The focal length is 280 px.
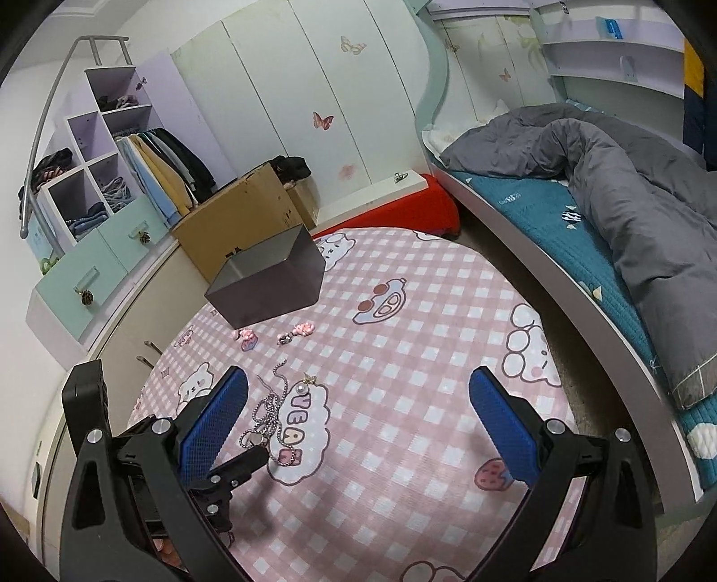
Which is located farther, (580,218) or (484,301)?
(580,218)

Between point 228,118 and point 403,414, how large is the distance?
5.795ft

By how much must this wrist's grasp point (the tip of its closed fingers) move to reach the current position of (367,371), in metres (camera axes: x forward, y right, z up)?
(0.096, 0.007, -0.030)

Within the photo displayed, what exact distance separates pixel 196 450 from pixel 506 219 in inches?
38.79

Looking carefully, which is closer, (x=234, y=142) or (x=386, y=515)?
(x=386, y=515)

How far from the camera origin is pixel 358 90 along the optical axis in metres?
1.274

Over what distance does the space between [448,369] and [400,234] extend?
217 mm

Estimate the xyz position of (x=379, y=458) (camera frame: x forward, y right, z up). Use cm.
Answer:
(16.4, 1.5, -11.3)

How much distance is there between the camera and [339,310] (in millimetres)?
302

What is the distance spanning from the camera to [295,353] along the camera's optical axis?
0.279 m

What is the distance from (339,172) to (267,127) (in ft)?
1.721

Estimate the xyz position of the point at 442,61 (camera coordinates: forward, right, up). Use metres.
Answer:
(1.138, 0.494, 1.345)

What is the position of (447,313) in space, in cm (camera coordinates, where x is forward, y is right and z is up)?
(23.7, 8.0, -1.9)

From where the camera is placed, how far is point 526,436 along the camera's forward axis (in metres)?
0.064

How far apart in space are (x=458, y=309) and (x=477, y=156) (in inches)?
44.97

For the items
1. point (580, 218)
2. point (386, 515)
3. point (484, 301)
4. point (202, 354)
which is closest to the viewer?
point (386, 515)

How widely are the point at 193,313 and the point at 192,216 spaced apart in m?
0.400

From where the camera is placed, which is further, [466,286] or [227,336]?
[227,336]

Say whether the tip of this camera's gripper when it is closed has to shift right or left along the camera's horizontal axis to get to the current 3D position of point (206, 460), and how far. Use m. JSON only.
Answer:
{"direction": "left", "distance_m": 0.051}

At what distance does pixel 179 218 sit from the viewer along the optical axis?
109.5 centimetres

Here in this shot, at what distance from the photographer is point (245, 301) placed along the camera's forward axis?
331 millimetres

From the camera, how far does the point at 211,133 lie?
1.270 meters

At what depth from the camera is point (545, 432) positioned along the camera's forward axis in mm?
61

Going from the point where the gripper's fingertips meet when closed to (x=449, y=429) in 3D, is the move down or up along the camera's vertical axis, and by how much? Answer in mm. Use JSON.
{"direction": "down", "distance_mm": 54}

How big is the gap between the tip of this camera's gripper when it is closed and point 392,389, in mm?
87

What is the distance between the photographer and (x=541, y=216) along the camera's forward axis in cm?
70.5

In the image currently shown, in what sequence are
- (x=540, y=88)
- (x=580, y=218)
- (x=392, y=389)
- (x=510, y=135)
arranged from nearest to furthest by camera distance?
(x=392, y=389)
(x=580, y=218)
(x=510, y=135)
(x=540, y=88)
